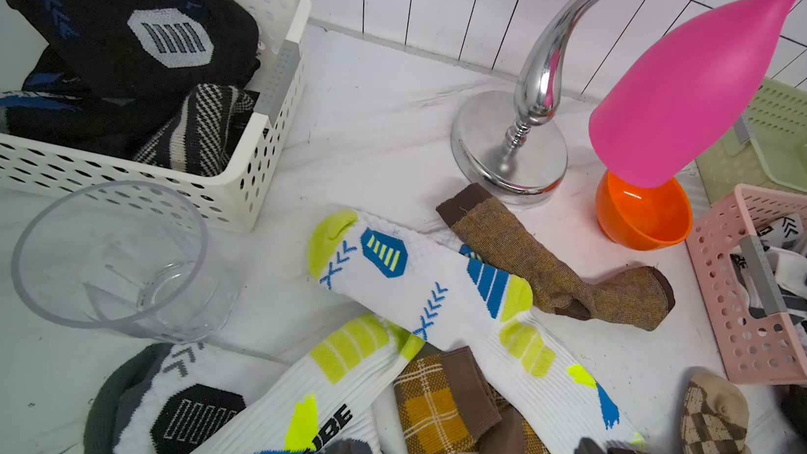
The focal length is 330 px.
Swiping on a touchscreen showing this image from the white printed sock seen at [450, 298] straight over to the fuzzy black sock seen at [149, 34], would the swipe go right or left?
Answer: left
If the white printed sock seen at [450, 298] were pushed straight away from the brown sock seen at [633, 298], which way would it move from the camera's view, right or left?
Answer: left
If an object sitting exactly at the photo's centre swapped places with the fuzzy black sock seen at [149, 34], which way would the fuzzy black sock seen at [149, 34] move, right or left?
Answer: right
